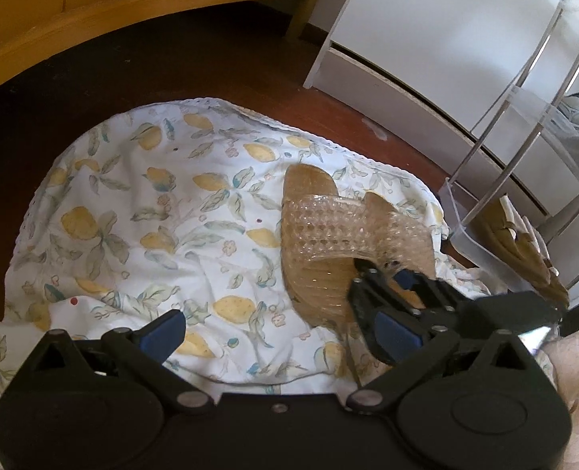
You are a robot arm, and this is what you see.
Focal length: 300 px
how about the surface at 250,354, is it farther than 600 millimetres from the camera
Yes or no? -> no
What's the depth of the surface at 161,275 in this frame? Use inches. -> 10.0 inches
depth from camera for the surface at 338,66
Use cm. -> 56.2 centimetres
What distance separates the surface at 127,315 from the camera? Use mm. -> 220 millimetres
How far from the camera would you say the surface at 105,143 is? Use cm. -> 31.0 centimetres
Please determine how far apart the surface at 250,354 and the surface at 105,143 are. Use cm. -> 29.9 centimetres
